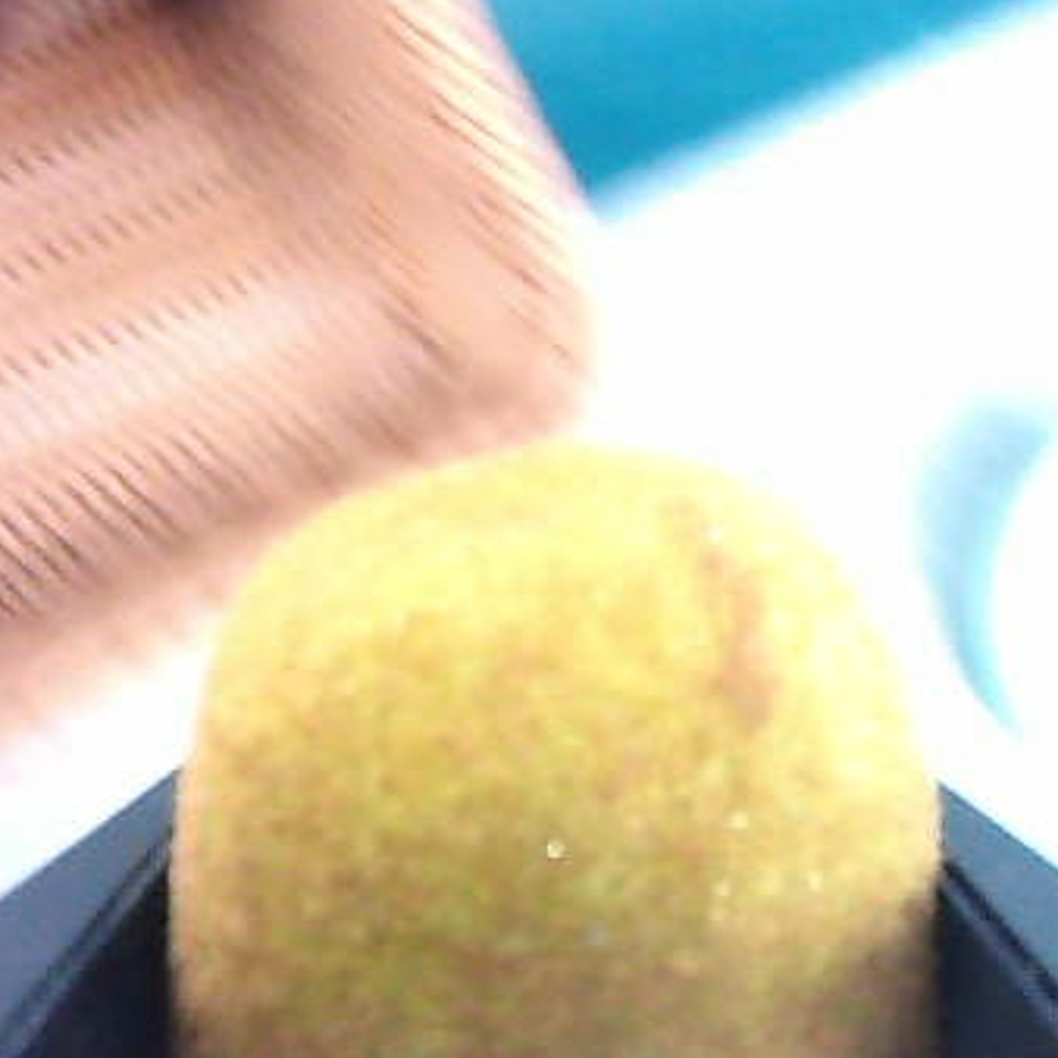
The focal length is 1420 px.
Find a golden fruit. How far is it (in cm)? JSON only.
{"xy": [555, 824], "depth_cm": 8.0}
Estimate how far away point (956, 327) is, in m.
0.384
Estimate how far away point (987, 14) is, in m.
0.392
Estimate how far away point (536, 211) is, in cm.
30.0
